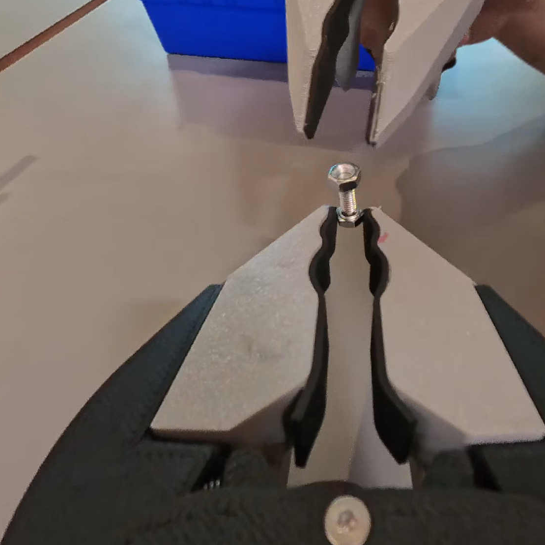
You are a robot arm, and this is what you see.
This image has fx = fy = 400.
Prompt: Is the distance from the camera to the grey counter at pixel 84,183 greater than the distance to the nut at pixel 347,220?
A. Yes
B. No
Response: A.

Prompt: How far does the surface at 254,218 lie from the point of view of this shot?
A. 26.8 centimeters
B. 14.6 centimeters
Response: A.

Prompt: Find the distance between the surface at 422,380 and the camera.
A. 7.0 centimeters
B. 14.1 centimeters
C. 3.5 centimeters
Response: A.

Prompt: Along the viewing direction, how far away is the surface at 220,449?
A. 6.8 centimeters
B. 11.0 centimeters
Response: A.

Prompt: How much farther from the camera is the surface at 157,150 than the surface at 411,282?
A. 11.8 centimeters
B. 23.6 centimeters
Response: B.

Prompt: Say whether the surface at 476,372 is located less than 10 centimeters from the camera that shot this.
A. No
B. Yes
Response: B.

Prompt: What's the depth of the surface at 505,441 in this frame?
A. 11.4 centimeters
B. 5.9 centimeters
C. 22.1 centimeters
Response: B.

